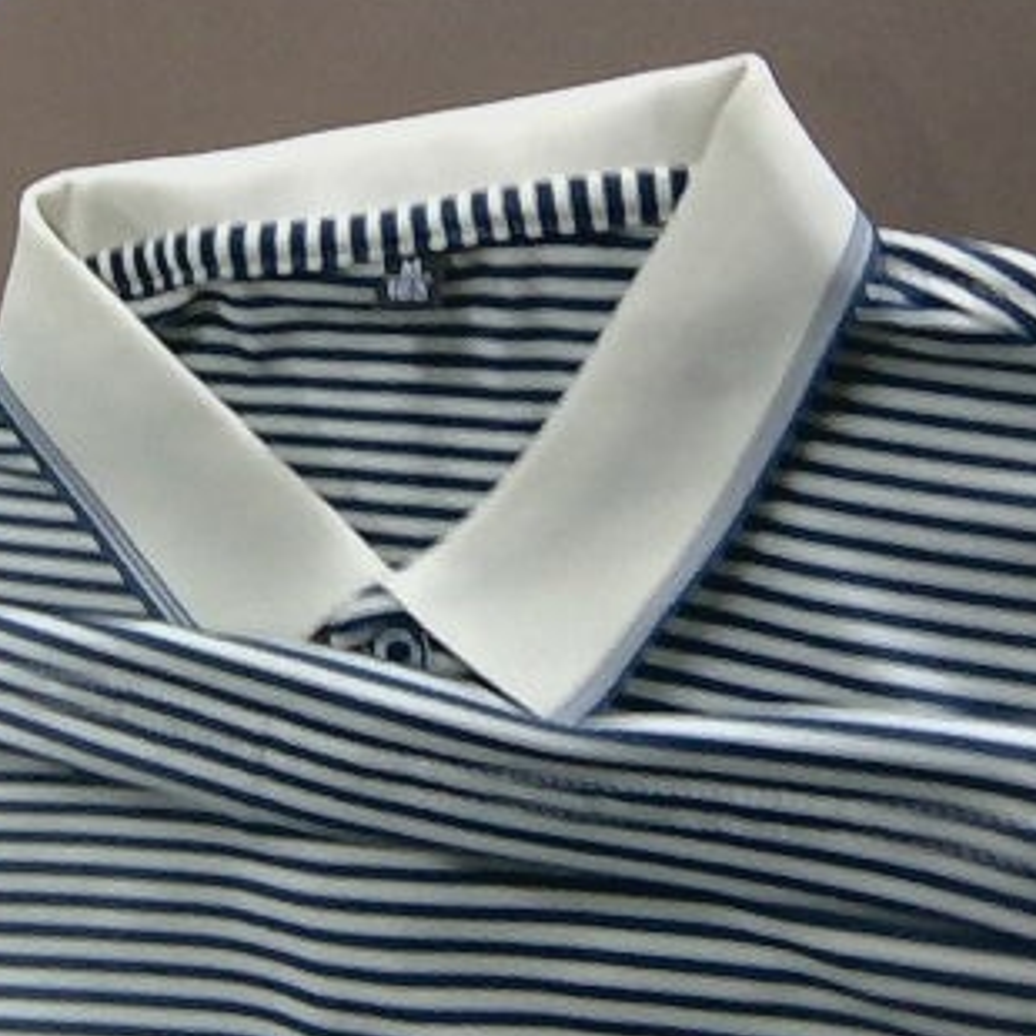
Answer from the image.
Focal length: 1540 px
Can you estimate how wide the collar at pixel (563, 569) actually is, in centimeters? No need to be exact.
16 centimeters.
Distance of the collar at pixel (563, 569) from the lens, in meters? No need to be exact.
0.30 meters.
